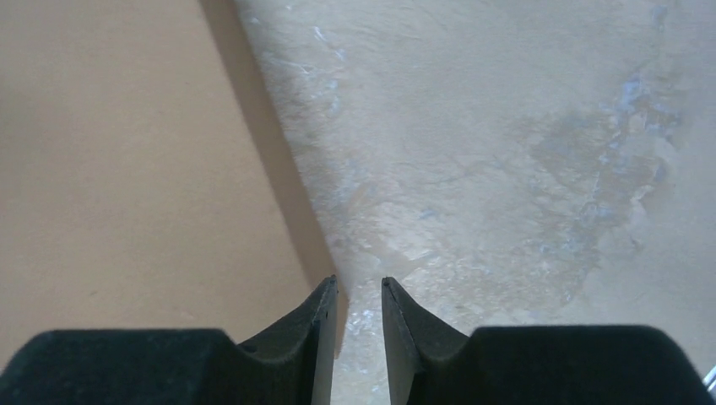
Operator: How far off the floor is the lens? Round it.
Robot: 23 cm
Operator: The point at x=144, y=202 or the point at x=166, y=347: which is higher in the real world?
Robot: The point at x=166, y=347
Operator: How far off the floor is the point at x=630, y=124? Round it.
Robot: 0 cm
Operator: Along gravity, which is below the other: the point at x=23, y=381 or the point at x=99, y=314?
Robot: The point at x=99, y=314
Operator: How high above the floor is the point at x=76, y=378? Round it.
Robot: 20 cm
